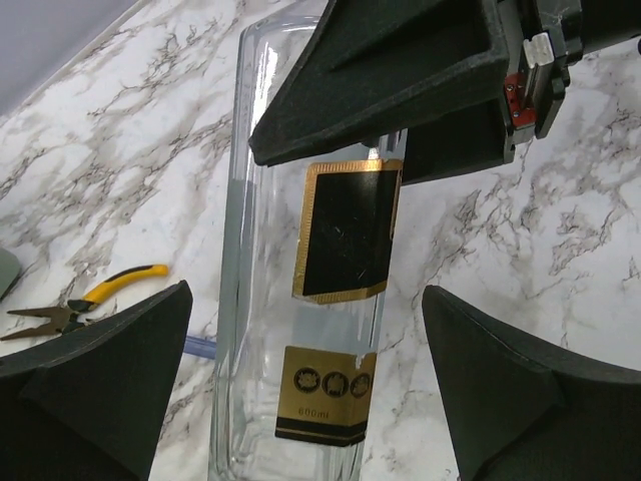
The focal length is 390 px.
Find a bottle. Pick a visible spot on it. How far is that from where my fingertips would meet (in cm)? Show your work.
Where the fingertips would meet: pixel (305, 295), depth ~ 14.9 cm
Bottle: pixel (310, 220), depth ~ 14.0 cm
Ahead = object depth - fingertip depth = 14.0 - 14.9 = -0.9 cm
Right of the fingertips ~ 0.2 cm
Down from the fingertips ~ -2.8 cm
Straight-line distance = sqrt(ahead**2 + right**2 + down**2) = sqrt((-0.9)**2 + 0.2**2 + (-2.8)**2) = 2.9 cm
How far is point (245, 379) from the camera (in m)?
0.150
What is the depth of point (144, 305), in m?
0.119
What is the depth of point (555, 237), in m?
0.357
